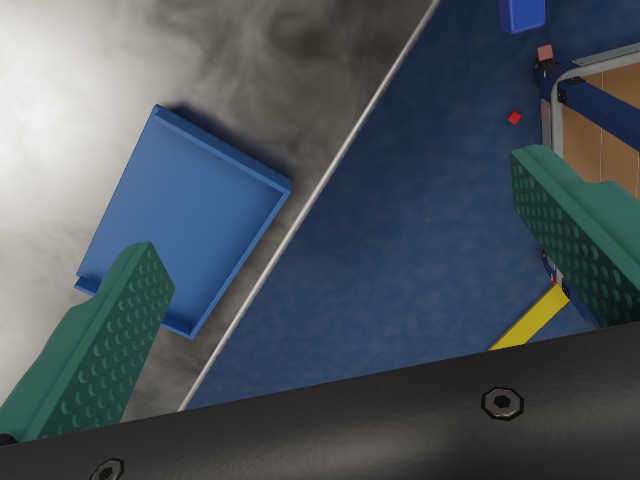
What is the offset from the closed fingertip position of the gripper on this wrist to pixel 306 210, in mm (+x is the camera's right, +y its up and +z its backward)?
(-15, 23, -304)

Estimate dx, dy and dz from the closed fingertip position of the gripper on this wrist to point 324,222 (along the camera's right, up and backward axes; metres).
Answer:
(0.010, 0.046, -1.280)

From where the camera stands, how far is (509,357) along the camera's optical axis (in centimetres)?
6.2

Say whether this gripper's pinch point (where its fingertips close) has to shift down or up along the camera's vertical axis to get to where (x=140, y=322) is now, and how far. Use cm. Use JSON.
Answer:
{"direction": "down", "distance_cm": 2.8}

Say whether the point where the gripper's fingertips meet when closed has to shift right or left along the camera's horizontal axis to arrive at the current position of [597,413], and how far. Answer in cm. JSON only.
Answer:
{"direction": "right", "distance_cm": 2.7}

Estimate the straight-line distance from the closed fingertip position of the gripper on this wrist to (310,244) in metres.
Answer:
1.319

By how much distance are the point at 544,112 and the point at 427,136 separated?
0.284 m

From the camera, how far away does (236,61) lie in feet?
1.268

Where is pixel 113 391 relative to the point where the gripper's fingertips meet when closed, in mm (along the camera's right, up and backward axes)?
(-52, -41, 35)

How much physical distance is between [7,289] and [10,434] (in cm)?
48.4

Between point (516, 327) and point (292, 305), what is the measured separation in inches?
29.29

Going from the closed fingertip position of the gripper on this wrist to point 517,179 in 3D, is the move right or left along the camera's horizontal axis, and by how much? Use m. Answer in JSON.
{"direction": "right", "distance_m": 0.053}

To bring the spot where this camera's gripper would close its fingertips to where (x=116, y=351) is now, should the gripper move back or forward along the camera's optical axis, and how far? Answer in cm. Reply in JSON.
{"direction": "back", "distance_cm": 3.0}

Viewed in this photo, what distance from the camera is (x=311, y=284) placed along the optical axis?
5.077ft

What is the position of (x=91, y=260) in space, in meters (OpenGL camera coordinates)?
(-0.220, -0.020, -0.474)

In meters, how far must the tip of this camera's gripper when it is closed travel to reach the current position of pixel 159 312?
0.058

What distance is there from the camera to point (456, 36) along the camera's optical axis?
117.1 cm

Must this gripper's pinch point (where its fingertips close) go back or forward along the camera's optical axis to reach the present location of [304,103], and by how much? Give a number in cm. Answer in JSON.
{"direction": "forward", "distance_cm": 25.1}

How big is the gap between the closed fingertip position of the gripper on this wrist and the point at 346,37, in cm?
27.1

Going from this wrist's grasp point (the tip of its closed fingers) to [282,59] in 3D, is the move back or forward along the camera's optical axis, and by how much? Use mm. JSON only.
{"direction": "forward", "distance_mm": 233}
